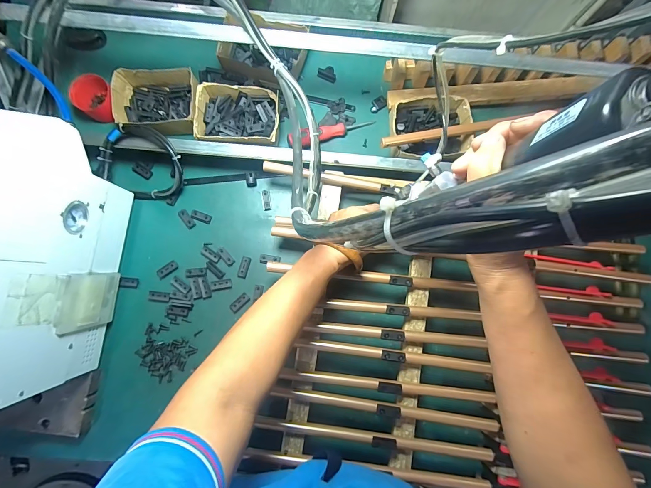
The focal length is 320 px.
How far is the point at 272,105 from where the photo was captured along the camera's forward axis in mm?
558

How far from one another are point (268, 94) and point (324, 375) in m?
0.476

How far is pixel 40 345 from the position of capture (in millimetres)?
407

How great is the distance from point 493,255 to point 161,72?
0.591 meters

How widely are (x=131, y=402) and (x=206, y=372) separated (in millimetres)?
347

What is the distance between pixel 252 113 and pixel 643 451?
2.607 ft

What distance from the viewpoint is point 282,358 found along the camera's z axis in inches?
13.90

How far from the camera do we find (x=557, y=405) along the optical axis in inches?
9.83

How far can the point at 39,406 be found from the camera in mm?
517

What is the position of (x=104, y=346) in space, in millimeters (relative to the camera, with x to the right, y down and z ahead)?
(-373, 173, 536)

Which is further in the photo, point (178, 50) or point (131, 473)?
point (178, 50)

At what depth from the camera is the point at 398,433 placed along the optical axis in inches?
19.19

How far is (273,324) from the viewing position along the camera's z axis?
35.4cm

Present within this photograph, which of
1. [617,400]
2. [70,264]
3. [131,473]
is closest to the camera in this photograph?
[131,473]

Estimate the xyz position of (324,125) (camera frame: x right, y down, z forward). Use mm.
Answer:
(-3, -217, 579)

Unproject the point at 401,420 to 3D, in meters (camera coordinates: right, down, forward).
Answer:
(0.117, 0.273, 0.490)

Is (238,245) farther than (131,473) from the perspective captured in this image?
Yes

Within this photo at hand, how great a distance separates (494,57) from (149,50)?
649 millimetres

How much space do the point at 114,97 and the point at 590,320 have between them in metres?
0.853

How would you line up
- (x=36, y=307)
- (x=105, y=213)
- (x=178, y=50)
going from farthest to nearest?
(x=178, y=50)
(x=105, y=213)
(x=36, y=307)

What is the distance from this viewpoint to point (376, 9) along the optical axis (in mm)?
754

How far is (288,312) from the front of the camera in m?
0.370
